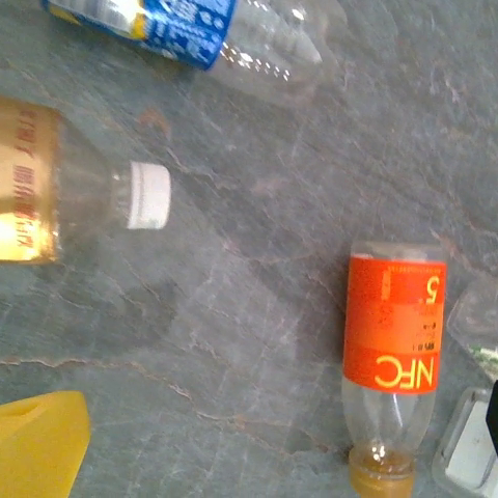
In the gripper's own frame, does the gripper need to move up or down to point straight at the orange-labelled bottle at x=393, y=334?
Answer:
down
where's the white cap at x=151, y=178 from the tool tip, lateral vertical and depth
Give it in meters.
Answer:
left: 0.06, up: 0.02, forward: 0.10
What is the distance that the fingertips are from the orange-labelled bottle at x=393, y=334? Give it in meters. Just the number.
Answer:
0.15
